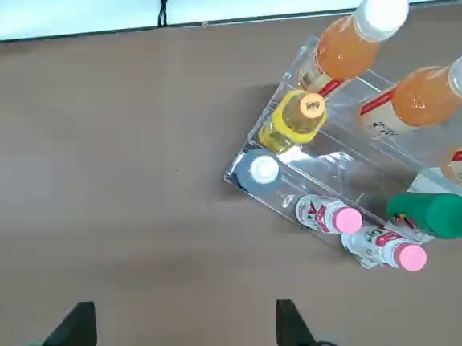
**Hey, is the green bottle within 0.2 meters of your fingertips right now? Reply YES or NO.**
NO

